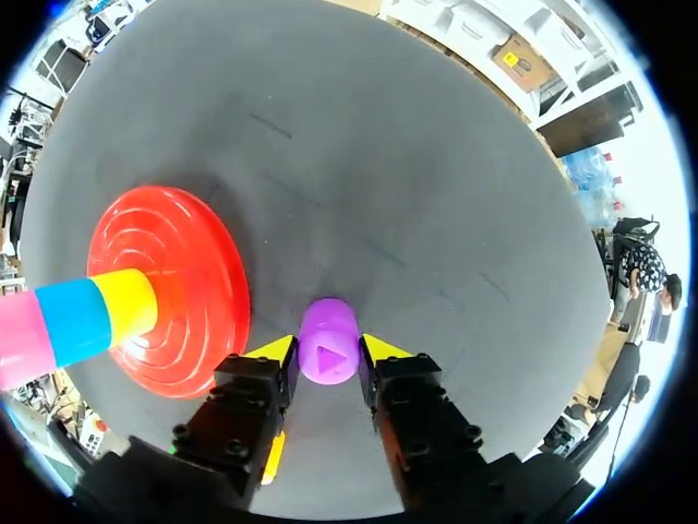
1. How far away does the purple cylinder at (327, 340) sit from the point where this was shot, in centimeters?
9.2
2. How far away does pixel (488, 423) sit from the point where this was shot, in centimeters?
16.3
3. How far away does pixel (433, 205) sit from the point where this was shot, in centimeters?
15.1
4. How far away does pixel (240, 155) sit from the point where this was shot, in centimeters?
14.4
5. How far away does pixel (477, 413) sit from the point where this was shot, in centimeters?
16.1
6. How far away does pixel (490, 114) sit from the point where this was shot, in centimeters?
15.1
